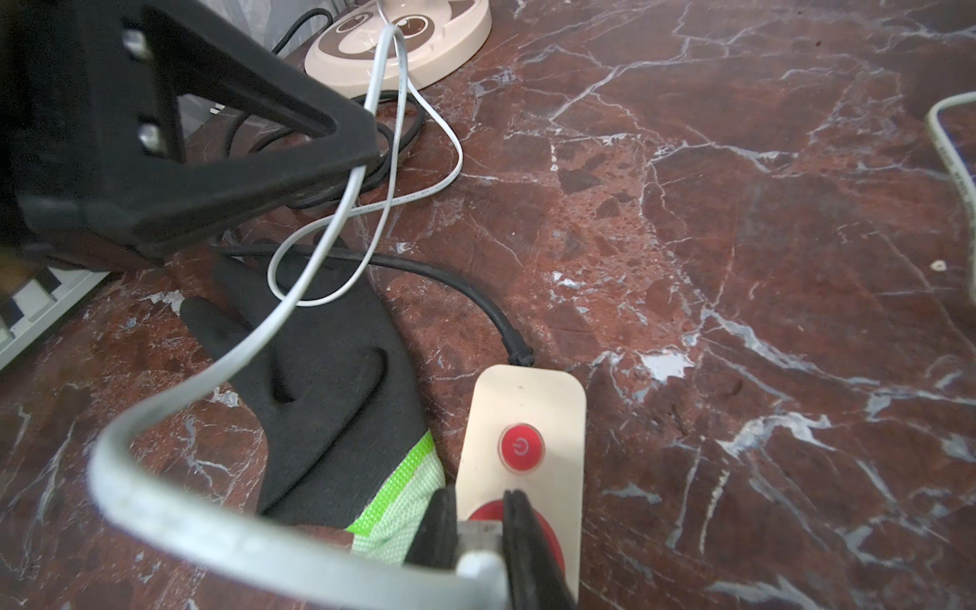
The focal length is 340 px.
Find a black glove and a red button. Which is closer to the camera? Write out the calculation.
Black glove: pixel (327, 386), depth ~ 17.4 cm
Red button: pixel (520, 448), depth ~ 12.9 cm
Comparison: 12.9 < 17.4
Closer: red button
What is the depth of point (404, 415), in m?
0.161
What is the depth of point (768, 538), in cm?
12.4
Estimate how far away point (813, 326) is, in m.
0.157
